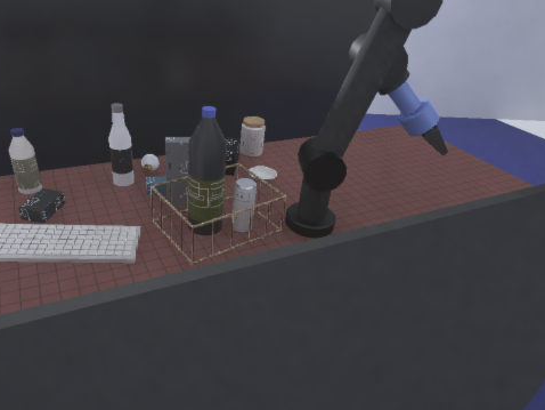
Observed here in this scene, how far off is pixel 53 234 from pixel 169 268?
29.6 centimetres

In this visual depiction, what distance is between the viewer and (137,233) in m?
0.997

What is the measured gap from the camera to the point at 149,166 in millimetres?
1251

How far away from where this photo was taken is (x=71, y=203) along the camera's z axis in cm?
109.6

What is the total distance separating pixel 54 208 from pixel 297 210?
0.630 metres

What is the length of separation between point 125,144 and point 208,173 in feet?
1.097

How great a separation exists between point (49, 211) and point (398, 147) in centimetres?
125.0

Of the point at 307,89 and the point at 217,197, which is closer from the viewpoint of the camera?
the point at 217,197

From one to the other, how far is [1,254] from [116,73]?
0.867m

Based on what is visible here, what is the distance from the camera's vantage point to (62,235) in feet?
3.117

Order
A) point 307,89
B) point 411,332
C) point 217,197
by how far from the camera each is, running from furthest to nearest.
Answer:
point 307,89, point 217,197, point 411,332

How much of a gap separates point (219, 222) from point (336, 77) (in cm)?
123.2

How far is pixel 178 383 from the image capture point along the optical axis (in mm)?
569

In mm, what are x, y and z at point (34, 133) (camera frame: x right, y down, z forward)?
(-858, -260, 1471)

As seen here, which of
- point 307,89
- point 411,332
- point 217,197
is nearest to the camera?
point 411,332

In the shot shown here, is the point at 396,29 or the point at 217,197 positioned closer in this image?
the point at 396,29

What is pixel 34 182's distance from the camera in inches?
43.62

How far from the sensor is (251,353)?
0.617 m

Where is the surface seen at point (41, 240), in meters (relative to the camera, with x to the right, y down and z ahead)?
(-0.532, 0.081, 0.932)

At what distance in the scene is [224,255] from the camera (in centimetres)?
98.9

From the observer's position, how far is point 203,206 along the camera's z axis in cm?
100.0

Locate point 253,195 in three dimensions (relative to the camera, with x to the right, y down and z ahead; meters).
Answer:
(-0.047, -0.022, 1.027)
